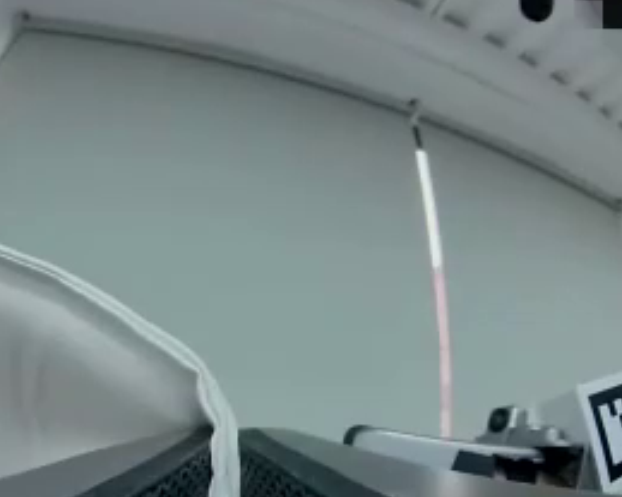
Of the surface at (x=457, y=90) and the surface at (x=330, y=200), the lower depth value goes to the surface at (x=330, y=200).
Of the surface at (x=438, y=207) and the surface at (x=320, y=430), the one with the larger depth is the surface at (x=438, y=207).
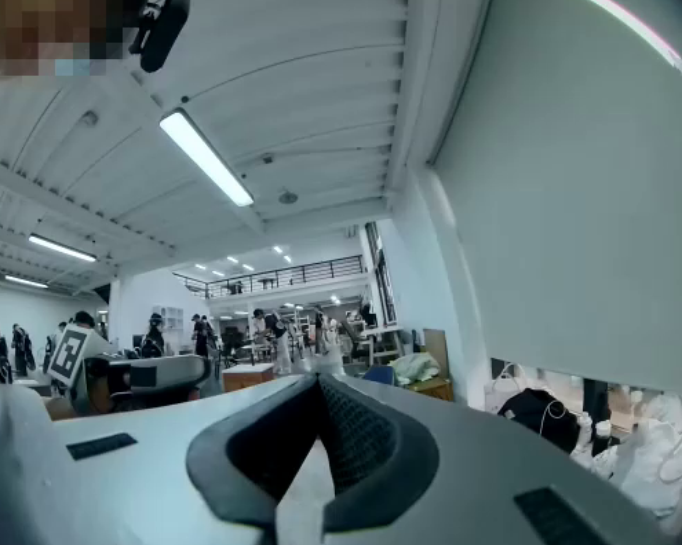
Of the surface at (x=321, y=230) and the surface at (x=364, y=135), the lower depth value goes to the surface at (x=364, y=135).
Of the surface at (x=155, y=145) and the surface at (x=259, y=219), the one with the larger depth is the surface at (x=259, y=219).
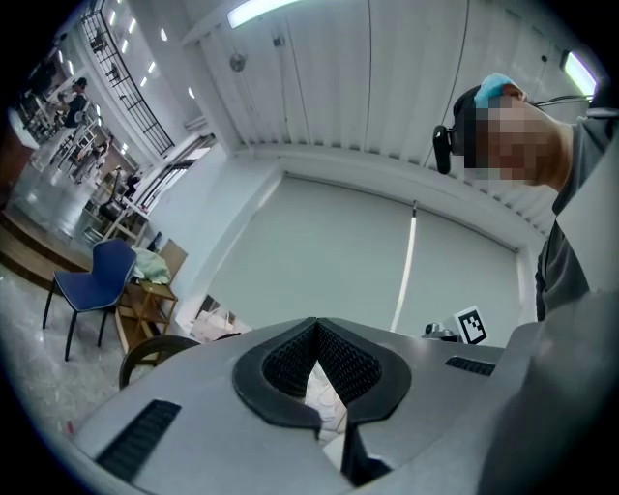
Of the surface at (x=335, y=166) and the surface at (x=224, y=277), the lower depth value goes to the surface at (x=224, y=277).
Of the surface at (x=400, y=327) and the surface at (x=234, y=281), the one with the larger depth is the surface at (x=234, y=281).
